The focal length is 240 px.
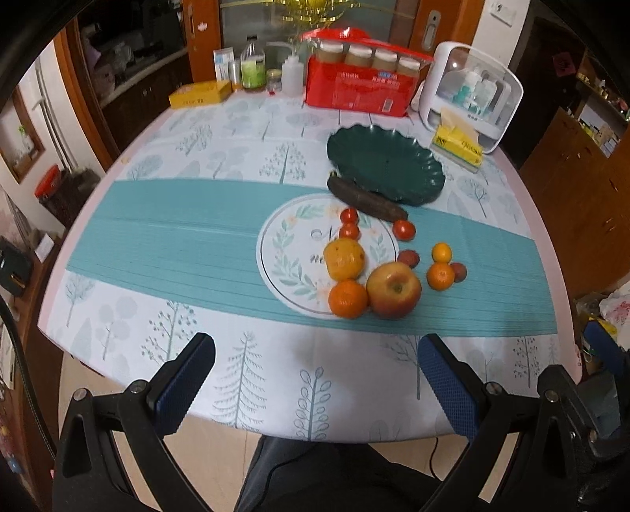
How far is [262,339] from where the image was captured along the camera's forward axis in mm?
274

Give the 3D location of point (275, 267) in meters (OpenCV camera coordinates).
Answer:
(-0.051, 0.000, 0.320)

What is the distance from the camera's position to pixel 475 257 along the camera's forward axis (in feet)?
1.167

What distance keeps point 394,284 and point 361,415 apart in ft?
0.515

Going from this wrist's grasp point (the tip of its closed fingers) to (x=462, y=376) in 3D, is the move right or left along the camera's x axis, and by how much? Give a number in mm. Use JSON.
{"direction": "right", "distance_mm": 56}

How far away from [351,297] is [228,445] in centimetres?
93.9

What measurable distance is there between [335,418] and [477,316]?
10.02 inches

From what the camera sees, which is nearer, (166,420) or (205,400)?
(166,420)

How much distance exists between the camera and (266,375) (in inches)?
10.02

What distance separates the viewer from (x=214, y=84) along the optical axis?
0.544 metres

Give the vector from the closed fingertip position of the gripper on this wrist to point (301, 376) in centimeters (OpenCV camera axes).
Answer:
(-1.4, 9.0, 12.6)

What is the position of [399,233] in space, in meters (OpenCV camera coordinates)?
(0.129, -0.050, 0.344)

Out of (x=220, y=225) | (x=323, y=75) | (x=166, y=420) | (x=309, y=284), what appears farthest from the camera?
(x=323, y=75)

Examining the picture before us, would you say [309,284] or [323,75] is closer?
[309,284]

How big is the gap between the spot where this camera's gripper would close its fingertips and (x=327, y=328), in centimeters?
16.2

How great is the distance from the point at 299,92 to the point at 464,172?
0.508m

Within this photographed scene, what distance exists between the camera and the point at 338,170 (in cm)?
38.4

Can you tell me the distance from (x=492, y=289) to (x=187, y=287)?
47.6 centimetres

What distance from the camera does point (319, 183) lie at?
402 mm

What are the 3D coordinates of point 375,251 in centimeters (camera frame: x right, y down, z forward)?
(9.0, -2.3, 34.4)

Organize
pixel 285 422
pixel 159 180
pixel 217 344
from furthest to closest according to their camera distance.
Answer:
pixel 159 180, pixel 217 344, pixel 285 422

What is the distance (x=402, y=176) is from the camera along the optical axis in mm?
423

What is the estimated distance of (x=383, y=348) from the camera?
27.9 cm

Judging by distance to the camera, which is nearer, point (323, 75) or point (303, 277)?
point (303, 277)

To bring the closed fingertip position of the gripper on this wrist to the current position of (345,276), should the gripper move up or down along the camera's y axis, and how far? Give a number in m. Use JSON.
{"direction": "up", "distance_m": 0.024}

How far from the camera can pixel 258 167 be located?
413 mm

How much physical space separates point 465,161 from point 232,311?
600 mm
